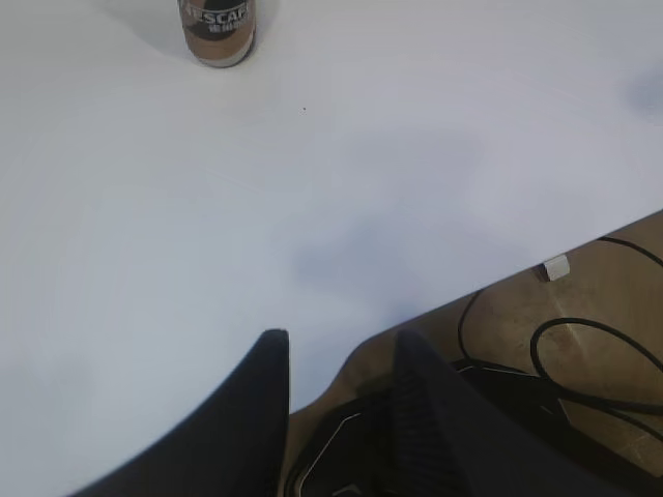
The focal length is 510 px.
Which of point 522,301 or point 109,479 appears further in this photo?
point 522,301

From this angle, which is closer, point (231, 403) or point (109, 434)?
point (231, 403)

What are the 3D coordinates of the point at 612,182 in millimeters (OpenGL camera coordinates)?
(239, 41, -438)

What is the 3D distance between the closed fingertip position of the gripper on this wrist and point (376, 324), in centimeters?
25.8

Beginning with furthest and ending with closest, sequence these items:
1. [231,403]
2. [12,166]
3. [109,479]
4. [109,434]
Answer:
[12,166] > [109,434] > [231,403] > [109,479]

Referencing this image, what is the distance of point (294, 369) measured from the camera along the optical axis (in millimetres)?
357

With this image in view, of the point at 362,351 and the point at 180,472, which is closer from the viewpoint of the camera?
the point at 180,472

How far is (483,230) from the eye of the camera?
409 millimetres

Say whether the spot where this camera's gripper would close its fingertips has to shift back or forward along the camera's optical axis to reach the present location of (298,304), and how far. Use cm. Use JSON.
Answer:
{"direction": "forward", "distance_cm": 25.1}

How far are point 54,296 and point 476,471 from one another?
0.355m

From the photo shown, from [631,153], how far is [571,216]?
0.090 meters

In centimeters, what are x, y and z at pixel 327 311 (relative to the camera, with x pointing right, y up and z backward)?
(-0.3, -5.9, -37.3)

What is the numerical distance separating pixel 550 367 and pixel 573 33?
0.846 m

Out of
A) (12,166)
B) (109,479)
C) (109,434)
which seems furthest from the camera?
(12,166)

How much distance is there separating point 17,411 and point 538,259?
1.261 ft

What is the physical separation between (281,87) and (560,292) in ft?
3.230

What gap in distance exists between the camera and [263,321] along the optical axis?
36.4 centimetres

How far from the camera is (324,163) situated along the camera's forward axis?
411 mm

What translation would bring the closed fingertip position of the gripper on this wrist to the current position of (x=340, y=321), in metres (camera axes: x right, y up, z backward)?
(0.004, -0.034, -0.251)

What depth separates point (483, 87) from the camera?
453 millimetres

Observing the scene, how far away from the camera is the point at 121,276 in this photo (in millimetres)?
363

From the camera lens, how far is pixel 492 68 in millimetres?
460

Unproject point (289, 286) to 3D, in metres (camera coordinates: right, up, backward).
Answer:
(-0.032, -0.041, -0.375)

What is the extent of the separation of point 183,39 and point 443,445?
16.97 inches

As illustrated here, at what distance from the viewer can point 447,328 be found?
44.25 inches

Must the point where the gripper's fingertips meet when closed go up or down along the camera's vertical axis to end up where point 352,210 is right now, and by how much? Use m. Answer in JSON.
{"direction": "up", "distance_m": 0.048}

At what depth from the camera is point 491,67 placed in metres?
0.461
